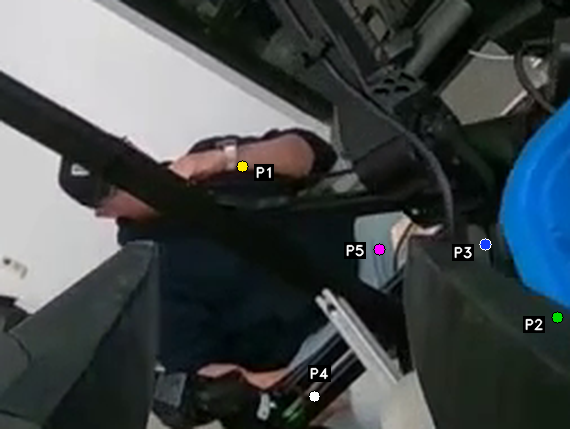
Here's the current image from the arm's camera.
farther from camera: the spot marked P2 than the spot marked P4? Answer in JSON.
{"answer": false}
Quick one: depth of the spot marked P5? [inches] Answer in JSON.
{"answer_in": 36.7}
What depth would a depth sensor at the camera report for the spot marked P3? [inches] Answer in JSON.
{"answer_in": 20.4}
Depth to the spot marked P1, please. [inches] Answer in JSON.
{"answer_in": 67.0}
